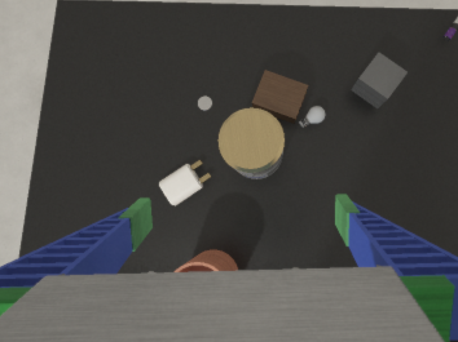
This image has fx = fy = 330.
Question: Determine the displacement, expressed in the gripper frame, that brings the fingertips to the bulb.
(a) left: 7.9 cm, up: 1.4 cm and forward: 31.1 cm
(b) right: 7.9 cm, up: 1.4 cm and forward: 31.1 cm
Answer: b

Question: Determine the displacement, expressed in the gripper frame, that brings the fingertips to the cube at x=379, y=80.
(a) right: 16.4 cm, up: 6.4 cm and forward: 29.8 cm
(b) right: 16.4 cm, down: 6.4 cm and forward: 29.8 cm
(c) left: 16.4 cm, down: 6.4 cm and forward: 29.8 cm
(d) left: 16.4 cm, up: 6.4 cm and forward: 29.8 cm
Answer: a

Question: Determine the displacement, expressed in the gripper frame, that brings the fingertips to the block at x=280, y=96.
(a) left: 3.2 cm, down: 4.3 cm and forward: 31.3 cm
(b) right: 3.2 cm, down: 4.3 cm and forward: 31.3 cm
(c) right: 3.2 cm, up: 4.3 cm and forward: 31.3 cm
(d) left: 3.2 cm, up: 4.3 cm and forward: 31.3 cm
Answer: c

